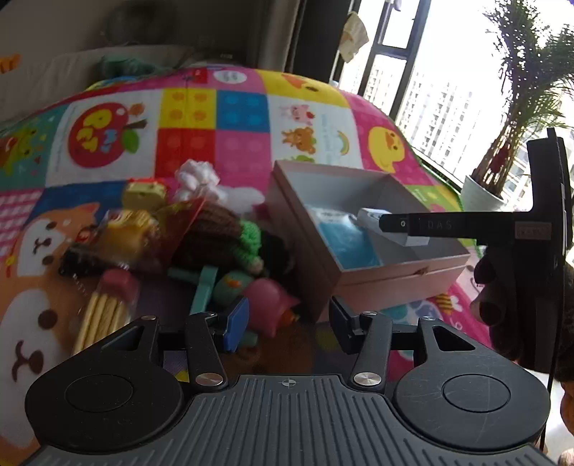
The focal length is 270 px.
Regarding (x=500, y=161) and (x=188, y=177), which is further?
(x=500, y=161)

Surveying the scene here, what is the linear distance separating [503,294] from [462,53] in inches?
107.02

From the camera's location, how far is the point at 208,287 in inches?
8.37

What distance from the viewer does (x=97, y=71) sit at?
2.264ft

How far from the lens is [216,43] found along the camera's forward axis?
3.288ft

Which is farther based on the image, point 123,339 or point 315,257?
point 315,257

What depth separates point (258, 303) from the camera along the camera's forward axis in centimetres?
20.4

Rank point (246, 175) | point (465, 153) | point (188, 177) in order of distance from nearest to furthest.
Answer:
point (188, 177) < point (246, 175) < point (465, 153)

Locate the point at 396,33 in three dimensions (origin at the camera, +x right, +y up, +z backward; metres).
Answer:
(1.239, 2.318, -2.207)

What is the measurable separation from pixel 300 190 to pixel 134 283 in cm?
24.7

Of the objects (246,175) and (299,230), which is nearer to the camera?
(299,230)

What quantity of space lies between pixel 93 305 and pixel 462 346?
9.08 inches

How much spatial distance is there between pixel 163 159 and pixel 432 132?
2.618 meters

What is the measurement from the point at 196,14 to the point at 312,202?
1169mm

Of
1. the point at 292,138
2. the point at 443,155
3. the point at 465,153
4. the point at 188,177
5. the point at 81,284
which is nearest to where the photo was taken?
the point at 81,284

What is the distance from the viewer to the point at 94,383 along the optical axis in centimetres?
4.8

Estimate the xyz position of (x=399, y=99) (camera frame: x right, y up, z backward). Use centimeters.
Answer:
(118.4, 145.0, -239.2)

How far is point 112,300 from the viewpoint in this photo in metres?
0.179

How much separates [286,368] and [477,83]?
8.639ft

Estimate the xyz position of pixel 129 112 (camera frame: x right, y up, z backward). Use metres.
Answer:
(-0.270, 0.214, -0.365)

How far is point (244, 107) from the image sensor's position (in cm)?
45.0

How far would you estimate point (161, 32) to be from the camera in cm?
80.3

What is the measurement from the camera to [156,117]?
1.256 feet
